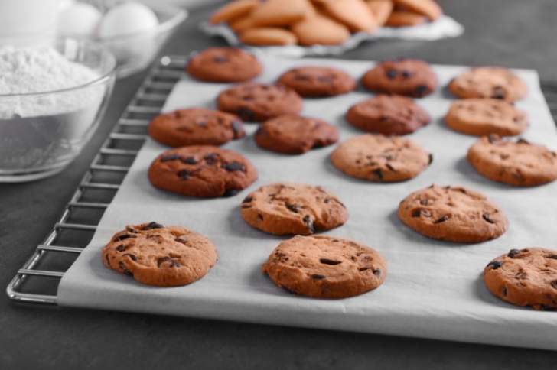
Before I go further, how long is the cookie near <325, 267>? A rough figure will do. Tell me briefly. Taking its longest dimension, the cookie near <325, 267> measures about 7 centimeters.
